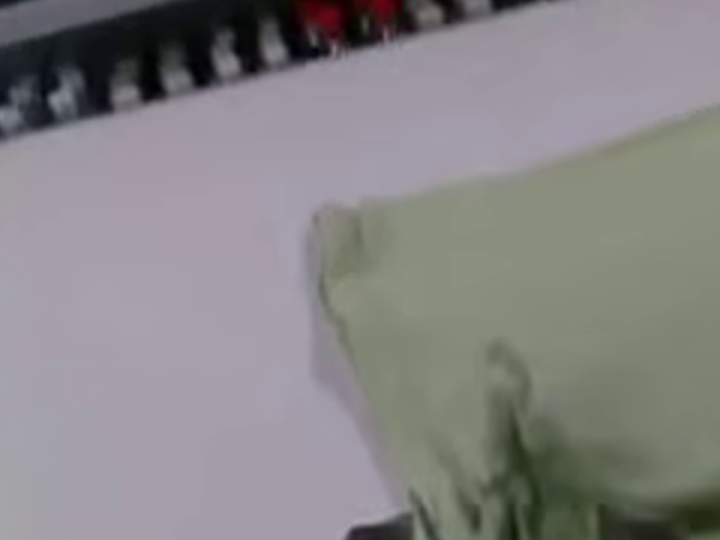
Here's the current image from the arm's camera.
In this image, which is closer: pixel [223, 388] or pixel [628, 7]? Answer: pixel [223, 388]
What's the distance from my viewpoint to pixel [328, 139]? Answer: 57.2 centimetres
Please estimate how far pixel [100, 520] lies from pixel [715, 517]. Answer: 20.9 centimetres
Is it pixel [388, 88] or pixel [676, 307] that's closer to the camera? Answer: pixel [676, 307]
